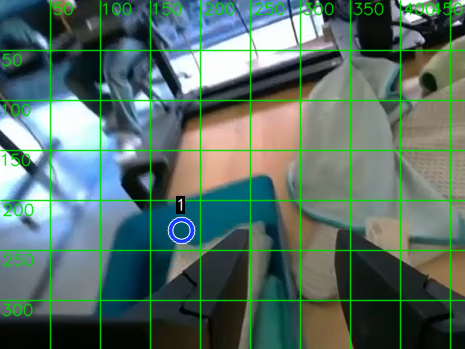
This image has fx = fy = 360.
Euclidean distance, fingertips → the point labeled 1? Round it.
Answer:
34 cm.
